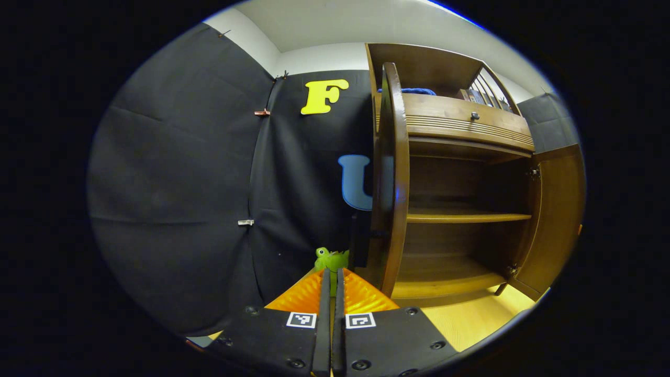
The range from the camera to the spot at pixel 231,127 is 67 centimetres.
The depth at the spot at pixel 202,129 is 49 centimetres.
From where the picture was taken, the spot at pixel 345,175 is about 89 centimetres away.
Of the spot at pixel 419,245 and the spot at pixel 253,179, the camera is closer to the spot at pixel 419,245.
